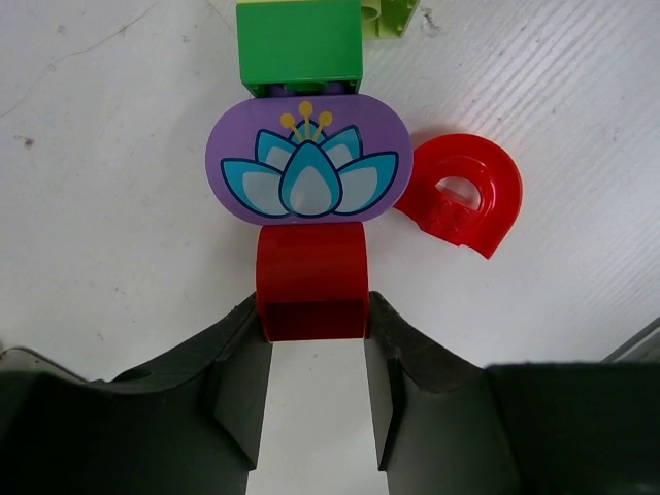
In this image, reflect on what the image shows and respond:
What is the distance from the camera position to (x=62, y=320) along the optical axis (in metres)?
0.183

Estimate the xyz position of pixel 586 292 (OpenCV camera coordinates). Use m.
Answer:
(0.120, 0.019, 0.189)

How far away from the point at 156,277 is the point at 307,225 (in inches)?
3.44

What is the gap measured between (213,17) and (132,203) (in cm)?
7.6

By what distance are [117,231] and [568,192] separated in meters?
0.187

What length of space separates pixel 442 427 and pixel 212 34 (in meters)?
0.139

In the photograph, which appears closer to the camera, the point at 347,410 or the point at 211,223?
the point at 211,223

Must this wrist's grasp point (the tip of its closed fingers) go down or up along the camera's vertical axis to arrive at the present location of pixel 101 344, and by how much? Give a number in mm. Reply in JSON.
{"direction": "down", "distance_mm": 27}

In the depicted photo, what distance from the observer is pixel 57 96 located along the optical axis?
0.141 metres

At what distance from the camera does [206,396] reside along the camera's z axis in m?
0.070

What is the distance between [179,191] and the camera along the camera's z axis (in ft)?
0.520

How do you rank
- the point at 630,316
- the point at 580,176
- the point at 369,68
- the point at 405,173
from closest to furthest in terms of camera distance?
the point at 405,173 < the point at 369,68 < the point at 580,176 < the point at 630,316

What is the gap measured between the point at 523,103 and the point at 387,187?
71 millimetres

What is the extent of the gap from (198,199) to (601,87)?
15.9 cm

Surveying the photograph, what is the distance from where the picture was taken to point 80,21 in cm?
13.1

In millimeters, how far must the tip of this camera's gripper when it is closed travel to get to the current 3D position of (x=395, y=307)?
53

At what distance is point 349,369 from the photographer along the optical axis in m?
0.203

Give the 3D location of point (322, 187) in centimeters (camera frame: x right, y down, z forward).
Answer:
(-0.3, -2.0, 12.1)

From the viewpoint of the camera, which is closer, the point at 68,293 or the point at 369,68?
the point at 369,68

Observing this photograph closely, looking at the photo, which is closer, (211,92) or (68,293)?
(211,92)

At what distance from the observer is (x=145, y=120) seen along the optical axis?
0.479 feet

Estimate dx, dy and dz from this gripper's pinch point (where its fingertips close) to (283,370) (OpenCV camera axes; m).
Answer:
(-0.019, 0.043, 0.052)

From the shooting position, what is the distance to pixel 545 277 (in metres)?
0.184

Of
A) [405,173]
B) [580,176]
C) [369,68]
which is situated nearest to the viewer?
[405,173]

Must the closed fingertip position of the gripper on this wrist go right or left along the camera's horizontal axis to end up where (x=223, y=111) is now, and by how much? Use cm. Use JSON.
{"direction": "left", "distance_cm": 3.4}

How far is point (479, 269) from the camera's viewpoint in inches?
7.11

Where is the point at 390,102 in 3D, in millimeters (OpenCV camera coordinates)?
(21, -55, 147)
